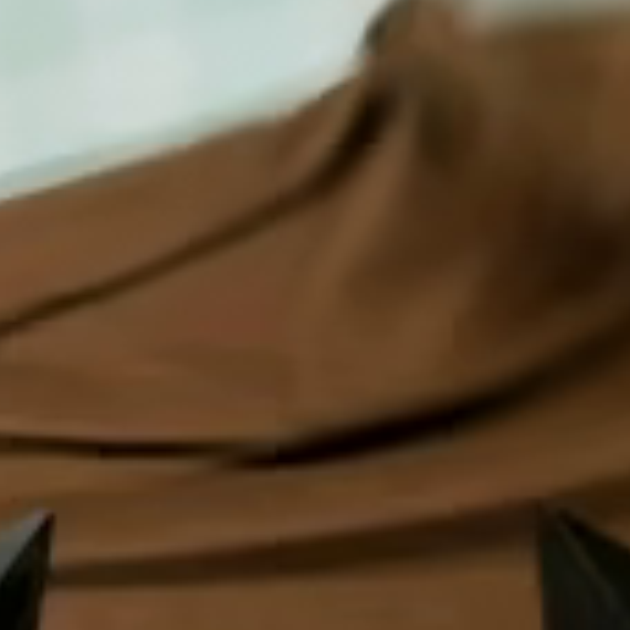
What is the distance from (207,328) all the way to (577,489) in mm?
121

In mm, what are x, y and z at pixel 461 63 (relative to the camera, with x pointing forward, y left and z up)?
(325, -37, 65)

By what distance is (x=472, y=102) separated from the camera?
32.3cm

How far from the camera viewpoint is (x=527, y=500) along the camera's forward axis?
1.066 feet

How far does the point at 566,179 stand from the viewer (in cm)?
31.4

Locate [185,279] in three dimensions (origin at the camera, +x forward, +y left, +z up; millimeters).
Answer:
(380, 39, 11)

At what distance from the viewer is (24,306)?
0.401m

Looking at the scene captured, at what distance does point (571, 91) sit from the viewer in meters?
0.314

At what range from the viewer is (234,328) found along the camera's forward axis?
37.3cm

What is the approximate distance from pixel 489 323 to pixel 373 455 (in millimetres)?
51

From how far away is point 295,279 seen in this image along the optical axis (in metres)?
0.360

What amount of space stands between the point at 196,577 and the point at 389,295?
0.106 meters

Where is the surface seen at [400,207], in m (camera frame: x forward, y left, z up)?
(0.337, -0.023, 0.029)

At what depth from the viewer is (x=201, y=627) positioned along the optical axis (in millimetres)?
379

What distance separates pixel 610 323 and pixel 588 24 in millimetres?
74

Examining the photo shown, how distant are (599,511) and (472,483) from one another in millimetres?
33

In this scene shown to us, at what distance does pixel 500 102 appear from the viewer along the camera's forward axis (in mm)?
320

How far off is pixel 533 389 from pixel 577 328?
21mm
